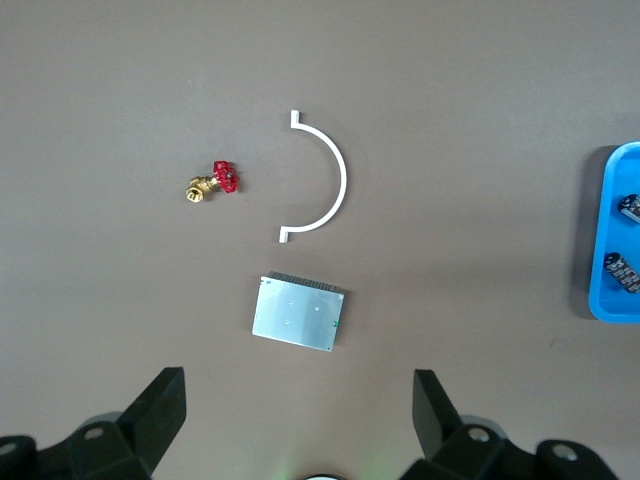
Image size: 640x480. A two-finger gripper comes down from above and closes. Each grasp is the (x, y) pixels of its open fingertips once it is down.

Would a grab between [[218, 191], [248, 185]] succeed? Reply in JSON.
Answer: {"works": true}

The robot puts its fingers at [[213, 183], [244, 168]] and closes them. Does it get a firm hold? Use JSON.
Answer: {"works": true}

